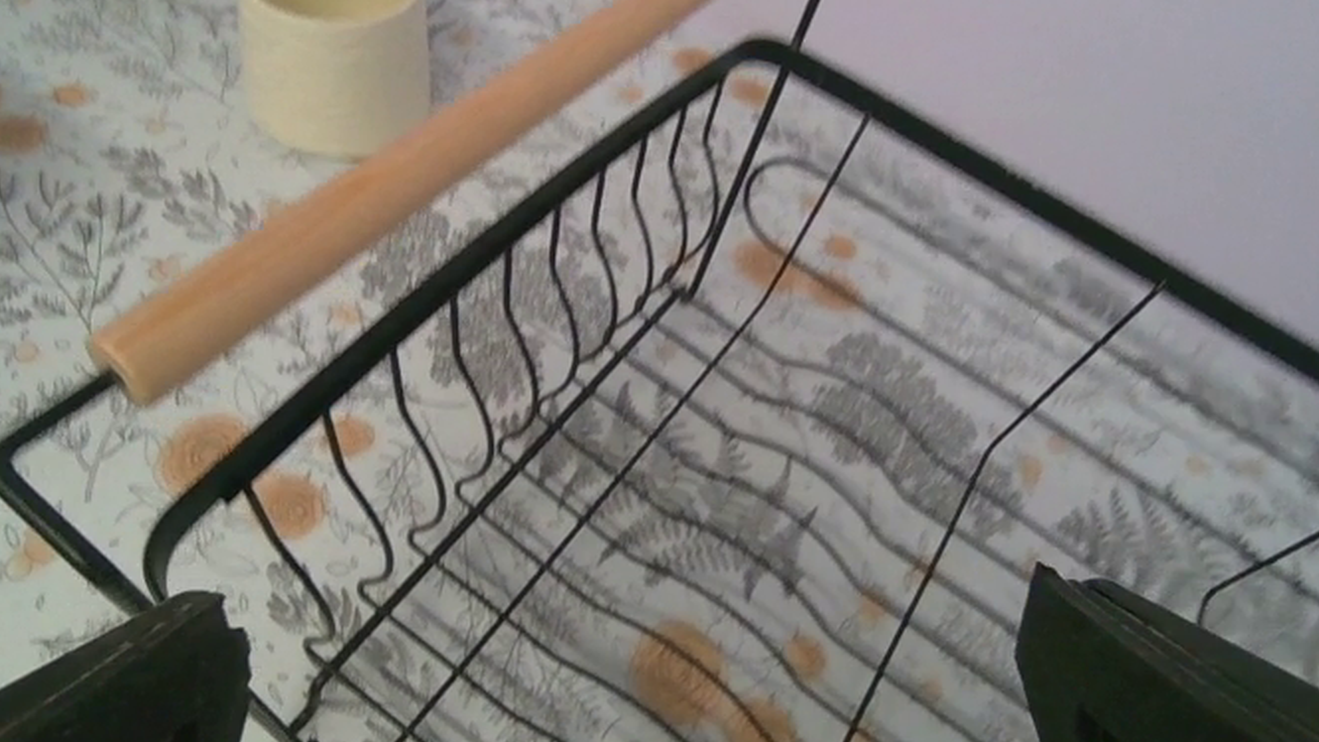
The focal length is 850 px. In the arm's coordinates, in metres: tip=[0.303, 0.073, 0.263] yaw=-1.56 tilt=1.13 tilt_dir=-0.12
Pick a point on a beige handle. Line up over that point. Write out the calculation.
Beige handle: pixel (193, 320)
Spot straight below the gripper: below the image
Error right in the image ≈ -0.079 m
Error up in the image ≈ 0.075 m
Image right, in the arm's axes = (cos(yaw), sin(yaw)) = (cos(-1.56), sin(-1.56)) = (0.011, -1.000)
Image up, in the arm's axes = (-sin(yaw), cos(yaw)) = (1.000, 0.011)
Move = error right · image right + error up · image up = -0.079 · (0.011, -1.000) + 0.075 · (1.000, 0.011) = (0.074, 0.080) m
New position = tip + move = (0.303, 0.073) + (0.074, 0.080) = (0.377, 0.153) m
Length of the move = √(0.074² + 0.080²) = 0.109 m
Lined up to begin with (within 0.02 m)? 0.109 ≥ 0.02, so no
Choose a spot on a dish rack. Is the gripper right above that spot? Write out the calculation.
Dish rack: pixel (707, 538)
Spot straight below the gripper: below the image
Error right in the image ≈ 0.092 m
Error up in the image ≈ 0.135 m
Image right, in the arm's axes = (cos(yaw), sin(yaw)) = (cos(-1.56), sin(-1.56)) = (0.011, -1.000)
Image up, in the arm's axes = (-sin(yaw), cos(yaw)) = (1.000, 0.011)
Move = error right · image right + error up · image up = 0.092 · (0.011, -1.000) + 0.135 · (1.000, 0.011) = (0.136, -0.091) m
New position = tip + move = (0.303, 0.073) + (0.136, -0.091) = (0.439, -0.018) m
Length of the move = √(0.136² + (-0.091)²) = 0.164 m
Lined up (within 0.02 m)? 0.164 ≥ 0.02, so no
